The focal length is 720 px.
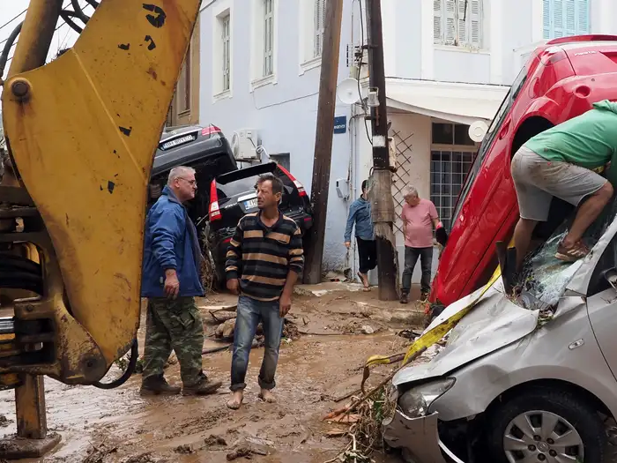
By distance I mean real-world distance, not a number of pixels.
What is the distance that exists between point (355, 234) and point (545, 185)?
7.03m

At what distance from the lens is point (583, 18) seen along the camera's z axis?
12965 mm

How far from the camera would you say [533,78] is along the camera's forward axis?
5407mm

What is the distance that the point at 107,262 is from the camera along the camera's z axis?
10.7 ft

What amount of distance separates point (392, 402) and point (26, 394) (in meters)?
2.24

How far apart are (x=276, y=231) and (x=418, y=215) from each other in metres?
5.19

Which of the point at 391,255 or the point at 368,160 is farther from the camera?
the point at 368,160

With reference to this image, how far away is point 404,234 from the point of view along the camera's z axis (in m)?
10.2

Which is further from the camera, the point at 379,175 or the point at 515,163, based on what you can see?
the point at 379,175

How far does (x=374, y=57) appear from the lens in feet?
31.8

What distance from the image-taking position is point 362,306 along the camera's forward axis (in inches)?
374

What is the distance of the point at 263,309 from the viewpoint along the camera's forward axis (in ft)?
17.2

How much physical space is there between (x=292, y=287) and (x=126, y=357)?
2516mm

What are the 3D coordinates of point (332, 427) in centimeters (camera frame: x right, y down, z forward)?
(16, 128, 470)

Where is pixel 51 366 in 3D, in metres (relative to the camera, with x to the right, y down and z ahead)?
(-1.16, 0.61, 3.29)

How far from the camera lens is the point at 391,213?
389 inches

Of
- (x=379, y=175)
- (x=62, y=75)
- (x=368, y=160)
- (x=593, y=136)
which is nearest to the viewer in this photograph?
(x=62, y=75)

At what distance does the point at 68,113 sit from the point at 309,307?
264 inches

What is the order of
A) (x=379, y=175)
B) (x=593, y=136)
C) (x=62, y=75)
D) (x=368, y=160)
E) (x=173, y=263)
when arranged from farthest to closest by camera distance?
(x=368, y=160), (x=379, y=175), (x=173, y=263), (x=593, y=136), (x=62, y=75)

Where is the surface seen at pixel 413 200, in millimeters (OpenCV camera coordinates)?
(1490, -436, 10083)

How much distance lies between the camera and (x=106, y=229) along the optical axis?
326 cm

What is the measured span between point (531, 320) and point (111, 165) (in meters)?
2.11
